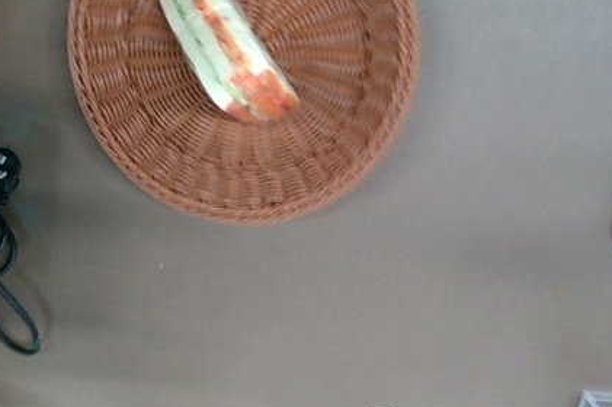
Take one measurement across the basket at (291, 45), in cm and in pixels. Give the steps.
True size ≈ 29.3 cm
Opposite edges: (69, 45), (417, 45)
Size in pixels = 417 - 69 = 348 px
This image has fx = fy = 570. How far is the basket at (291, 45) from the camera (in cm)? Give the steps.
Depth = focal length · true size / size in pixels = 570 · 29.3 / 348 = 48.0 cm
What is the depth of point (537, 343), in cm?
62.1
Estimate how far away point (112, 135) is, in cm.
49.8
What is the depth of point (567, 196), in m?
0.568
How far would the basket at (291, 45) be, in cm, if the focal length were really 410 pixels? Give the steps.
Depth = focal length · true size / size in pixels = 410 · 29.3 / 348 = 34.5 cm
